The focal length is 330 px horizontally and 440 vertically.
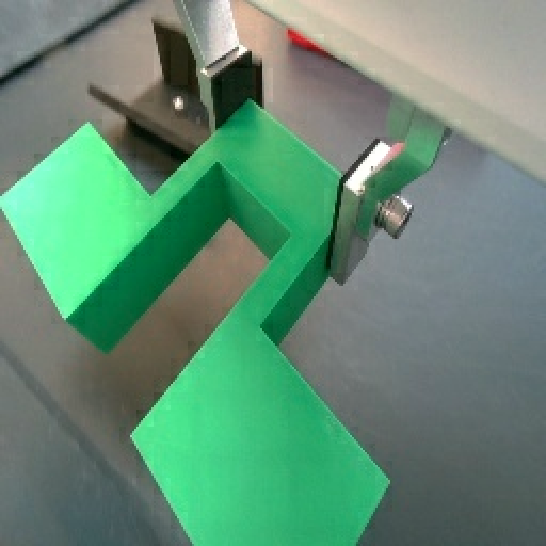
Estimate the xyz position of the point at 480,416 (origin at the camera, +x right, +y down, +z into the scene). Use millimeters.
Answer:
(118, 60, 181)

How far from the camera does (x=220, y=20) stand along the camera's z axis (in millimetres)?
143

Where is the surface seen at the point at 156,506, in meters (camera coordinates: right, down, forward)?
(-0.055, 0.087, 0.163)

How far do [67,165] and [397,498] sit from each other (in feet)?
0.66

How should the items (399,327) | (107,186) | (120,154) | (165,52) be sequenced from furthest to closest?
(165,52) > (120,154) > (399,327) > (107,186)

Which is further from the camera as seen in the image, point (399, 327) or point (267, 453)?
point (399, 327)

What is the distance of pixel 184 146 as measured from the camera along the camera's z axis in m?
0.24

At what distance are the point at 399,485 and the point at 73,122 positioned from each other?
34.9 cm

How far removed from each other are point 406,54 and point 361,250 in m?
0.08

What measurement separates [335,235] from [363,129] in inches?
8.11

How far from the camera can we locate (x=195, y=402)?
0.361ft

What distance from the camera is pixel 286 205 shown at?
0.14m

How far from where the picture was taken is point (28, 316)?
216 millimetres

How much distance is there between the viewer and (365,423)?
0.594 ft

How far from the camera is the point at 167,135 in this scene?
245mm

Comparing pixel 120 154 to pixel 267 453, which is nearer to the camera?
pixel 267 453

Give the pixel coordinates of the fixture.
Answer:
(146, 111)

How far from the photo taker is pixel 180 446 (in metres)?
0.11
